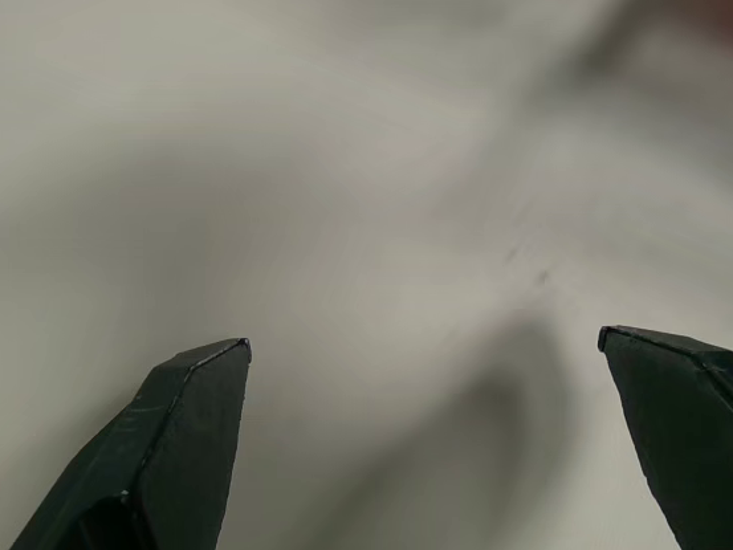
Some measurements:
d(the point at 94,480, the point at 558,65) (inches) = 6
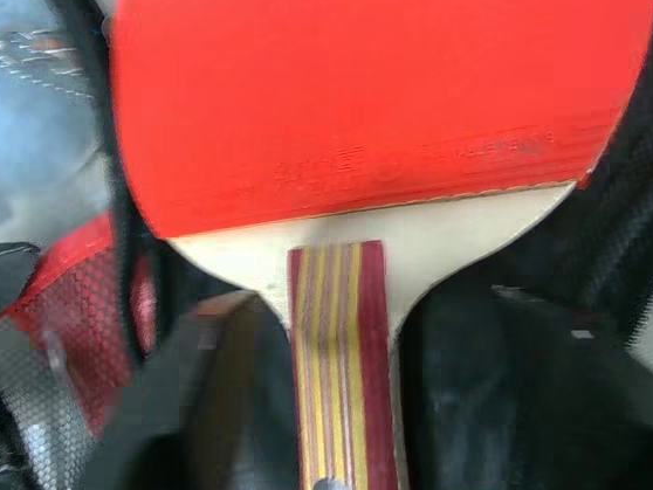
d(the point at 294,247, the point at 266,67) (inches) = 2
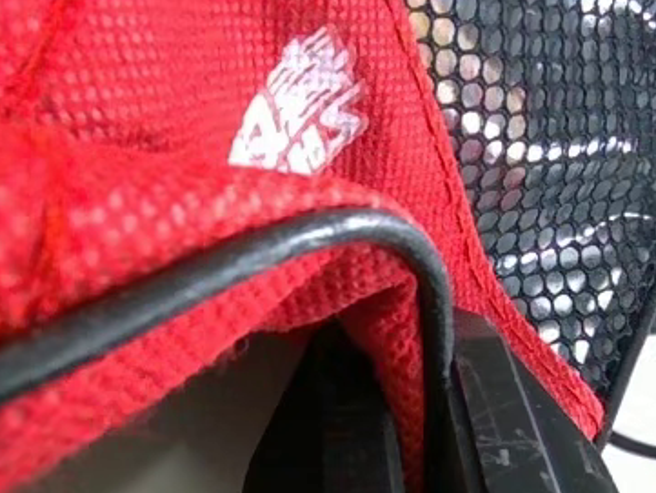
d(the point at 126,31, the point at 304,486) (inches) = 2
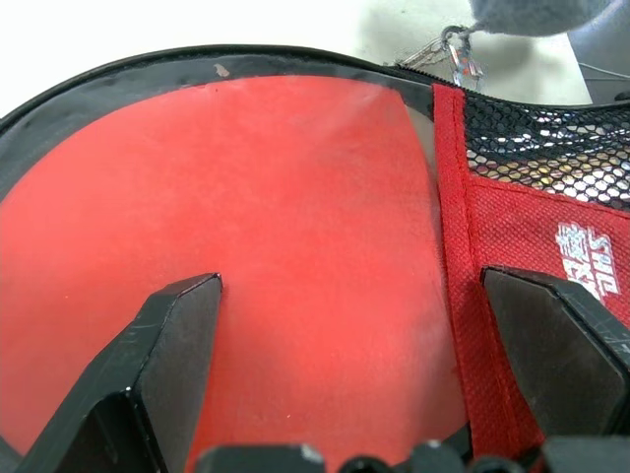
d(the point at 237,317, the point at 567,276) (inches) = 4
